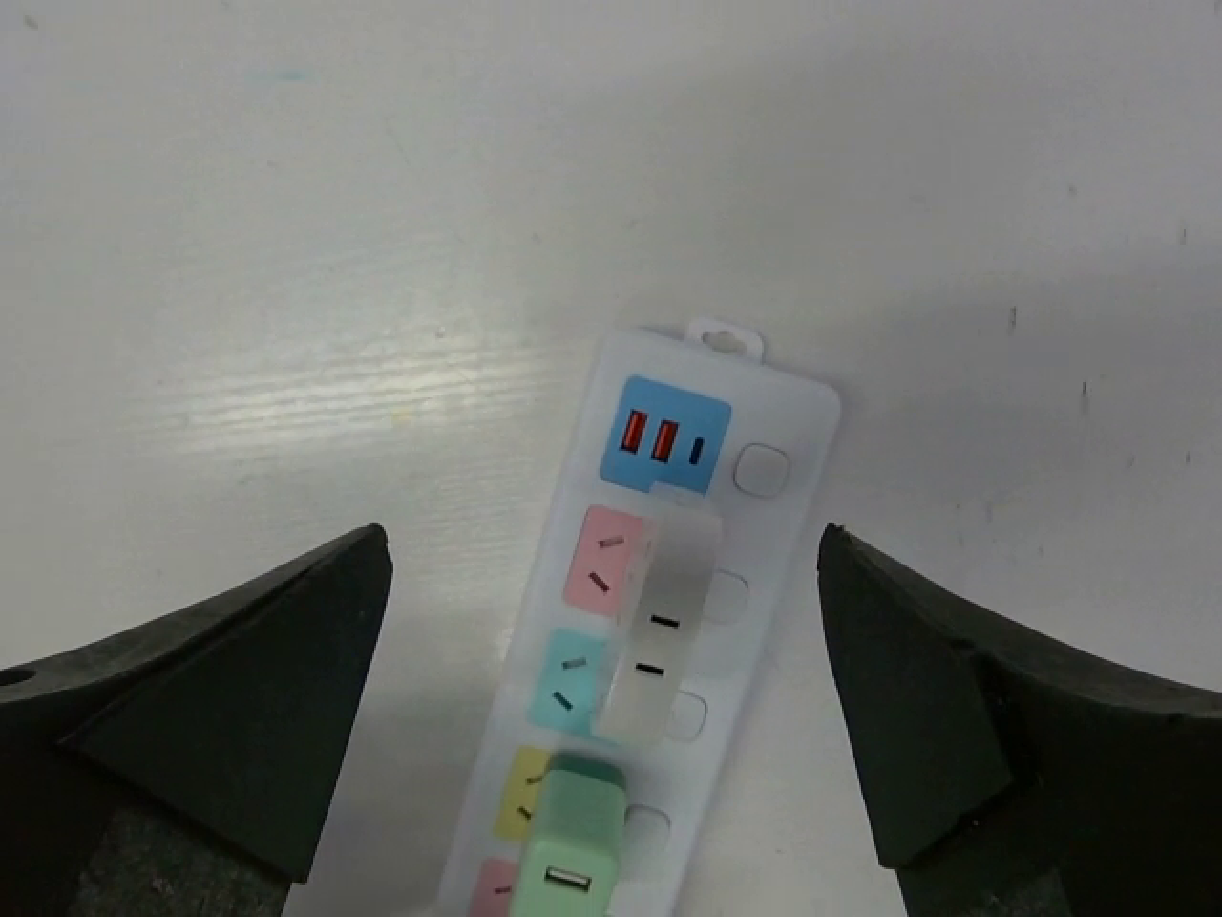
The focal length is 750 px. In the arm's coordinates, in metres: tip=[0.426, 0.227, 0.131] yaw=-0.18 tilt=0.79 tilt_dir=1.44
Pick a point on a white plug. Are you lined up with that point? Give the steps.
White plug: at (659, 625)
Going straight down, the gripper lands at: (626, 490)
Error right in the image ≈ 0.012 m
Error up in the image ≈ -0.026 m
Image right, in the arm's axes = (cos(yaw), sin(yaw)) = (cos(-0.18), sin(-0.18)) = (0.984, -0.179)
Image up, in the arm's axes = (-sin(yaw), cos(yaw)) = (0.179, 0.984)
Move = error right × image right + error up × image up = 0.012 × (0.984, -0.179) + (-0.026) × (0.179, 0.984) = (0.007, -0.028) m
Target = tip + move = (0.426, 0.227) + (0.007, -0.028) = (0.433, 0.199) m
Distance to move = √(0.007² + (-0.028)²) = 0.029 m
Lined up (within 0.02 m)? 0.029 ≥ 0.02, so no
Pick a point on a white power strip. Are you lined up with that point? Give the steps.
White power strip: at (694, 419)
Going straight down, the gripper lands at: (626, 490)
Error right in the image ≈ 0.021 m
Error up in the image ≈ 0.022 m
Image right, in the arm's axes = (cos(yaw), sin(yaw)) = (cos(-0.18), sin(-0.18)) = (0.984, -0.179)
Image up, in the arm's axes = (-sin(yaw), cos(yaw)) = (0.179, 0.984)
Move = error right × image right + error up × image up = 0.021 × (0.984, -0.179) + 0.022 × (0.179, 0.984) = (0.025, 0.018) m
Target = tip + move = (0.426, 0.227) + (0.025, 0.018) = (0.451, 0.245) m
Distance to move = √(0.025² + 0.018²) = 0.031 m
Lined up (within 0.02 m)? 0.031 ≥ 0.02, so no
